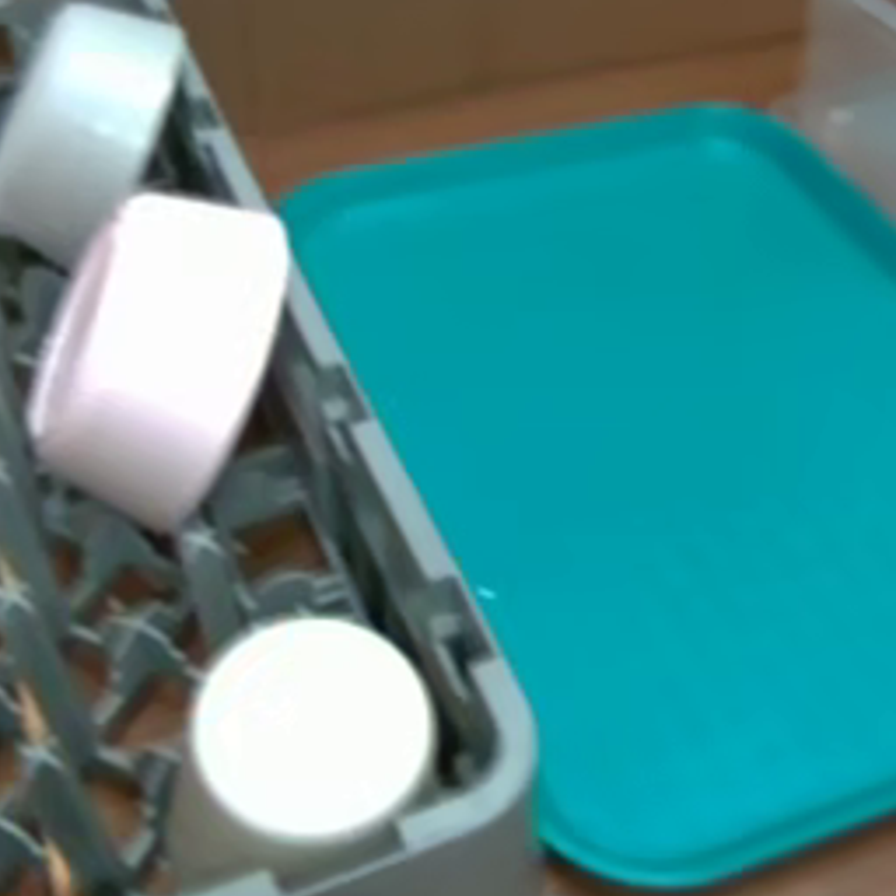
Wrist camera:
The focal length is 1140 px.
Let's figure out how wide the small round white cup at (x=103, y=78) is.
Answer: 0.056 m.
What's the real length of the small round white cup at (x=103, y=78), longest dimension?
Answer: 0.102 m.
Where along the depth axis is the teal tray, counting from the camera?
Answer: 0.441 m.
